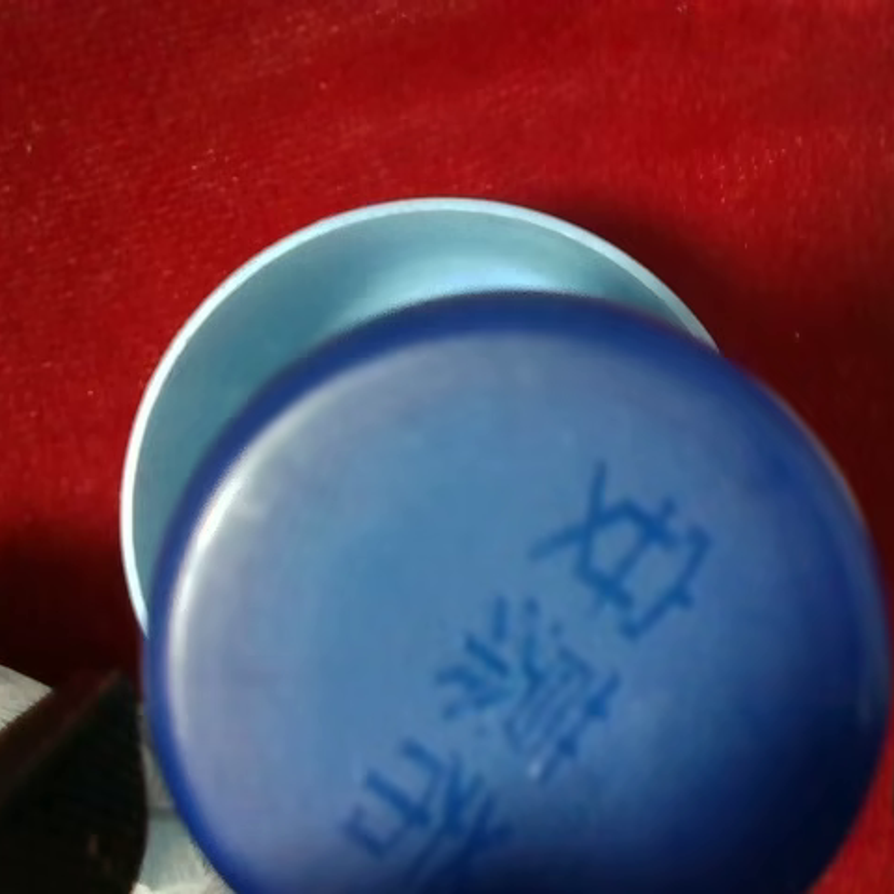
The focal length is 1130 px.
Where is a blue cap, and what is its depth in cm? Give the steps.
Position in the image: (516, 606)
Edges: (153, 595), (880, 595)
Apparent size = 880 - 153 = 727 px
Physical size ≈ 4.8 cm
Distance = focal length · physical size / apparent size = 1130 · 4.8 / 727 = 7.5 cm
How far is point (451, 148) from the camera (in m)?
0.239
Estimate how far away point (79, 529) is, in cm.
25.3
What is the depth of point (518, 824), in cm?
7.4
